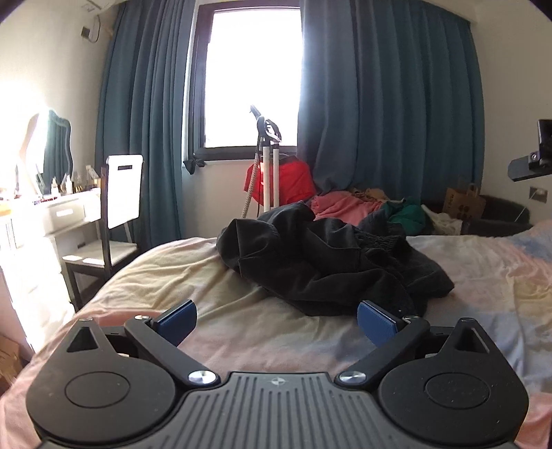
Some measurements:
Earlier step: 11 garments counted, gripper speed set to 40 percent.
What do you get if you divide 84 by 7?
84 divided by 7 is 12.

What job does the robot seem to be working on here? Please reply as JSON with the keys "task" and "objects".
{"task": "handling or tidying clothes", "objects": ["dark crumpled fabric", "red fabric"]}

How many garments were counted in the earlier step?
The earlier step counted 11 garments.

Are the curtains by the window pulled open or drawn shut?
Partly open

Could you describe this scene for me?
A black two-fingered gripper is in the foreground, facing a broad, pale cloth-covered surface that looks like a bed with dark crumpled fabric lying on it. Behind it are a bright window with long blue-green curtains and some red fabric, while a chair and a white table stand to the left.

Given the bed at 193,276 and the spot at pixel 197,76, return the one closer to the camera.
the bed at 193,276

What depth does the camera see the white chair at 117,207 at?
1.16 meters

